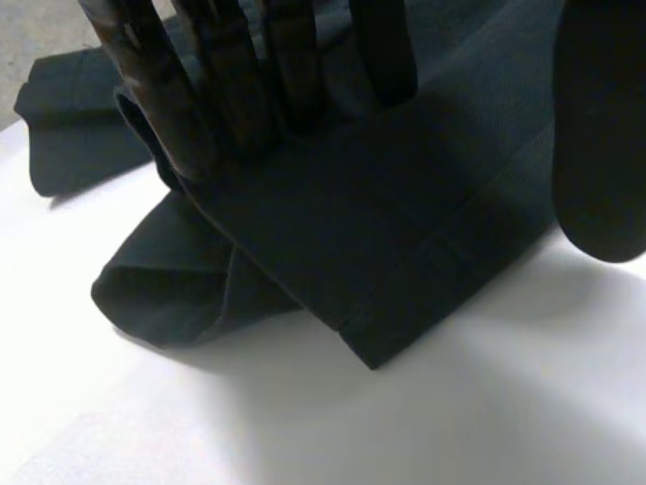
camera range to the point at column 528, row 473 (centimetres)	14
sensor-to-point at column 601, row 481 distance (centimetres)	14
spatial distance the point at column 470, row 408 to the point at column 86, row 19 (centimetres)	63
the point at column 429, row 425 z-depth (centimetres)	16
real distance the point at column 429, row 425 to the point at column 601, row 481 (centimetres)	5
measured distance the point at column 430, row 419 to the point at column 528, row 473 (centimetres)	3
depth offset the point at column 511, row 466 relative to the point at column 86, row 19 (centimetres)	-48
